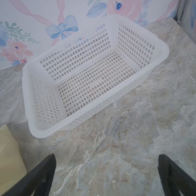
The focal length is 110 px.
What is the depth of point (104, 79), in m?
0.378
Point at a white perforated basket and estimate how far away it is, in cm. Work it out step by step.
Position in the image: (25, 95)
Opposite edges: (24, 111), (150, 32)
Span in the image = sqrt((150 - 24)**2 + (111 - 32)**2) = 149 px
Real span ~ 36.2 cm
Distance from the camera = focal length * real span / span in the image = 110 * 36.2 / 149 = 26.7 cm
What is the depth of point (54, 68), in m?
0.388
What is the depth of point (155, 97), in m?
0.317
